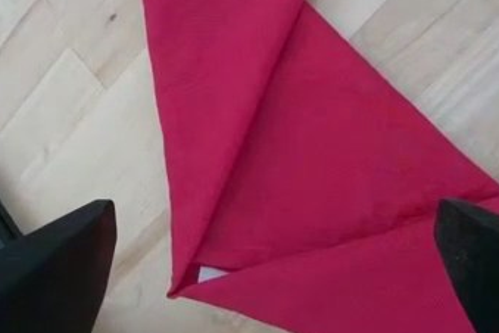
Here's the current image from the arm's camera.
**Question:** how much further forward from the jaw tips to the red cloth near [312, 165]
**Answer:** About 13.5cm, forward only.

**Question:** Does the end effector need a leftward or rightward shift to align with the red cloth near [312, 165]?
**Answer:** I'd say right.

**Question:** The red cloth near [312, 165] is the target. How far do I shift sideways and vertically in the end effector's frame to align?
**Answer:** Move the gripper 2.9cm to the right and 4.2cm down.

